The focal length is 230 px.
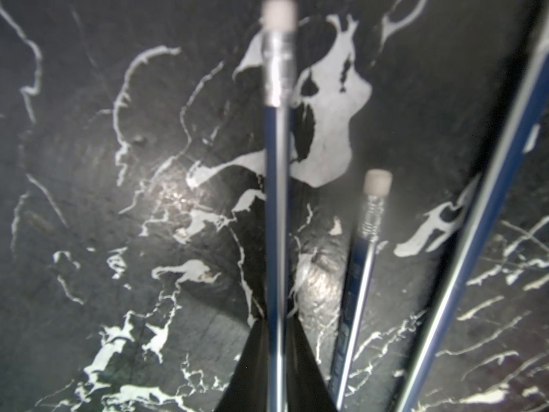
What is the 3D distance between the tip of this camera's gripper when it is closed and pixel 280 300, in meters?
0.021

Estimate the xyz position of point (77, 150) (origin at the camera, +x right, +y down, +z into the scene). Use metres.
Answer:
(-0.055, -0.015, 0.065)

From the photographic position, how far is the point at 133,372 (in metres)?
0.106

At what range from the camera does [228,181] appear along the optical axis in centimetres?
6.9

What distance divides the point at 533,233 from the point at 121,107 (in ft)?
0.442

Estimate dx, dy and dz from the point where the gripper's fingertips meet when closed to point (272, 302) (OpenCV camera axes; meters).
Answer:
(-0.003, -0.016, -0.012)

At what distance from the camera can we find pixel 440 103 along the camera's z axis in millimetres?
60

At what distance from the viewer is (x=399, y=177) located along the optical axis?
6.9 centimetres

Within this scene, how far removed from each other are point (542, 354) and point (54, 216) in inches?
8.05

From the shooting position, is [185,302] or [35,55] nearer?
[35,55]

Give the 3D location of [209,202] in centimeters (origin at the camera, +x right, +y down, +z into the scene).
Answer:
(-2.0, -0.1, 7.2)

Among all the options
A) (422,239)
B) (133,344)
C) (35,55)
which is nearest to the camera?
(35,55)

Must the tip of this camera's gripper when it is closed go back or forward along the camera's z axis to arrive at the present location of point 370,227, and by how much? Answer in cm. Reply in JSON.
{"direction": "back", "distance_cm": 2.2}

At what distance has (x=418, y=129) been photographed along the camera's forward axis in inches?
2.48

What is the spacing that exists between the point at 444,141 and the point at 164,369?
13.7 cm

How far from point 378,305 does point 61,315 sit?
12.3cm

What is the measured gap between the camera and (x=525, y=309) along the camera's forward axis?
0.304ft

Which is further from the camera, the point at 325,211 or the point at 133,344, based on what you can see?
the point at 133,344

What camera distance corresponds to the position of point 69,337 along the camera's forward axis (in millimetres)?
96

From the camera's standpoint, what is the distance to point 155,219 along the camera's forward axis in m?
0.074

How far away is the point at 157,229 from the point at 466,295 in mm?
117

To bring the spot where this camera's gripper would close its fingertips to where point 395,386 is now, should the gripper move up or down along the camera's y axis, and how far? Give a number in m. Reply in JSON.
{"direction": "down", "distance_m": 0.034}

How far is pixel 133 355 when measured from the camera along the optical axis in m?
0.101

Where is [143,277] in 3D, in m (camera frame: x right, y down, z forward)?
(-0.047, 0.024, 0.084)

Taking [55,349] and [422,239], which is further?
[55,349]

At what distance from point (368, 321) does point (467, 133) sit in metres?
0.072

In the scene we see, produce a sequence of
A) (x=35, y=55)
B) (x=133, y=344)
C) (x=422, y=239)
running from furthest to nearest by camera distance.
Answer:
(x=133, y=344) > (x=422, y=239) > (x=35, y=55)
